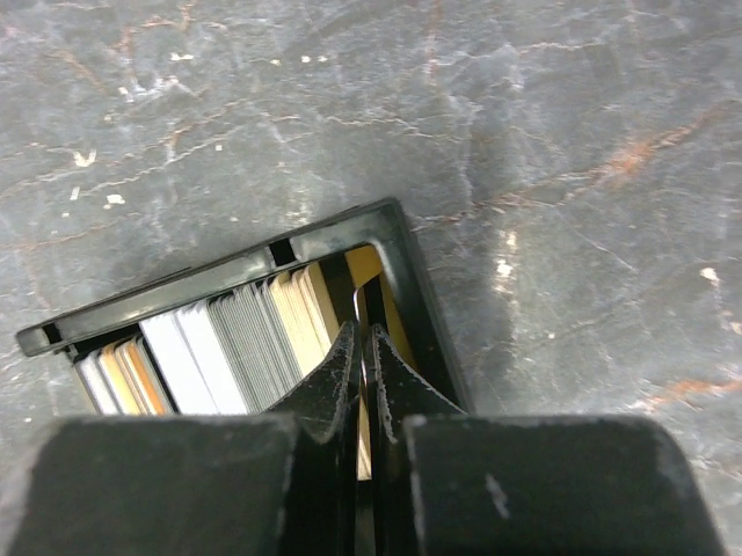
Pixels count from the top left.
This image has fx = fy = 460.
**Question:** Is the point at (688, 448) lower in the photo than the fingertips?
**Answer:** yes

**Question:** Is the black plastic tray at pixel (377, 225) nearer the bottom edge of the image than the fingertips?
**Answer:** no

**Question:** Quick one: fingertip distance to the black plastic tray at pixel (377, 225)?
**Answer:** 37mm

